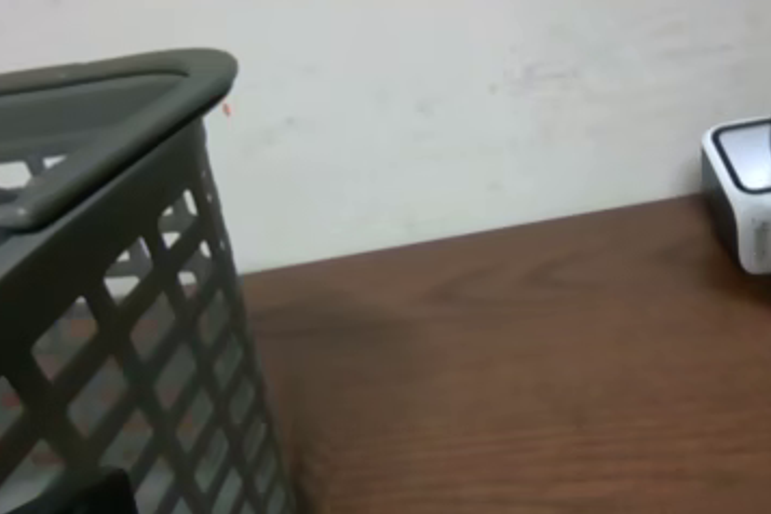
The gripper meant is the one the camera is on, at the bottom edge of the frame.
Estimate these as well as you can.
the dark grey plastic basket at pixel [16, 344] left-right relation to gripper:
left
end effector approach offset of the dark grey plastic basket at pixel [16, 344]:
8 centimetres
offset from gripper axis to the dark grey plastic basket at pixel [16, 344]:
left 12 centimetres, then down 3 centimetres
